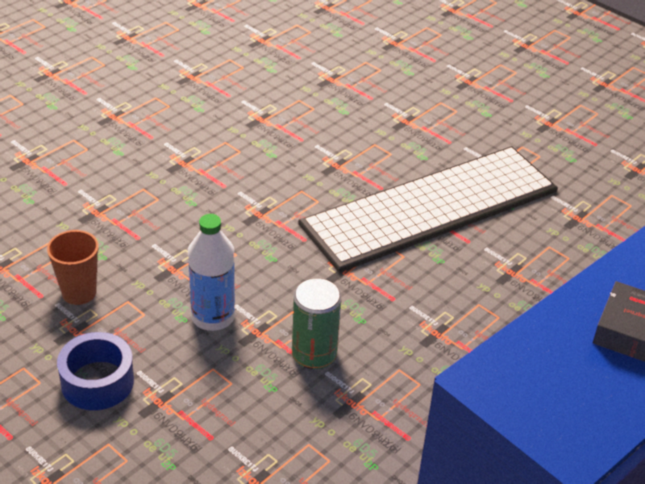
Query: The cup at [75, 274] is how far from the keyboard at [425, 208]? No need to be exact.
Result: 2 feet
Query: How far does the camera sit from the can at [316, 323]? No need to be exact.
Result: 5 feet
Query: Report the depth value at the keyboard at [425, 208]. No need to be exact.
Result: 6 feet
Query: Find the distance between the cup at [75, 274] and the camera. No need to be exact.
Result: 5 feet
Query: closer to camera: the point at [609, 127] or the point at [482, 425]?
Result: The point at [482, 425]
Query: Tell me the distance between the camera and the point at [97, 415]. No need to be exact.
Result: 5 feet
